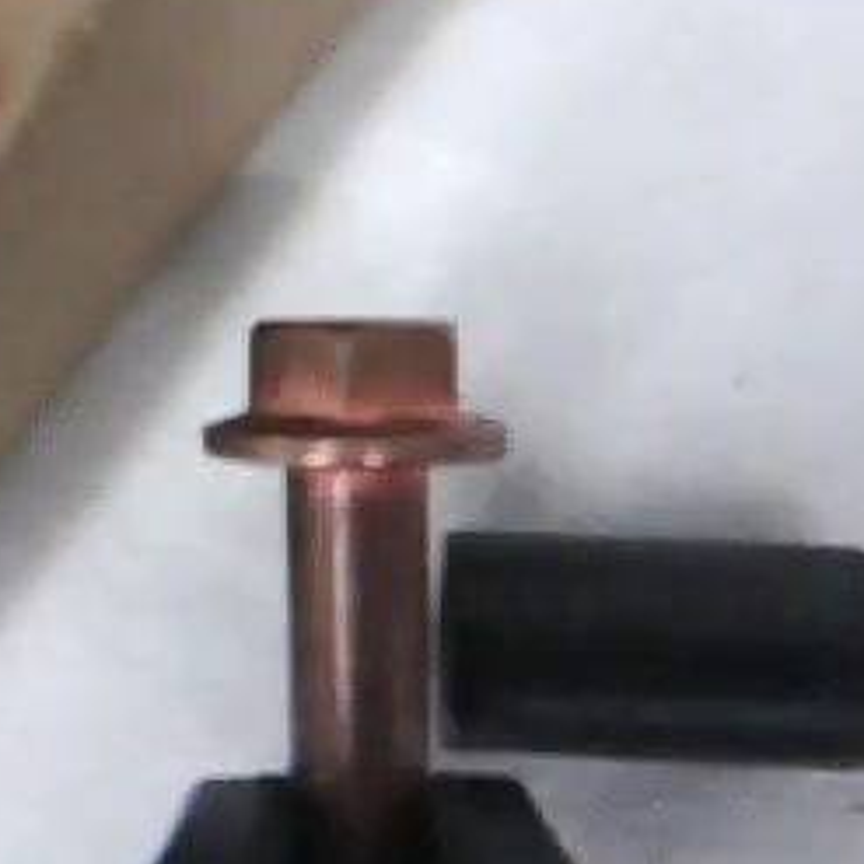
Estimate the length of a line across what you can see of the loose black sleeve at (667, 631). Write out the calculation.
Real span ~ 1.7 cm
Endpoints: (662, 759), (671, 539)
Span in pixels = sqrt((671 - 662)**2 + (759 - 539)**2) = 220 px
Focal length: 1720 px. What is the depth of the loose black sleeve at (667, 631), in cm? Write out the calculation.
Distance from the camera = focal length * real span / span in pixels = 1720 * 1.7 / 220 = 13.3 cm
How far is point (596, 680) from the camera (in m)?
0.130
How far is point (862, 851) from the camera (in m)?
0.148
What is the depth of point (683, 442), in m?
0.149
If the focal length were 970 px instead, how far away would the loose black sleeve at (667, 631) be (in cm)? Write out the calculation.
Distance from the camera = focal length * real span / span in pixels = 970 * 1.7 / 220 = 7.5 cm
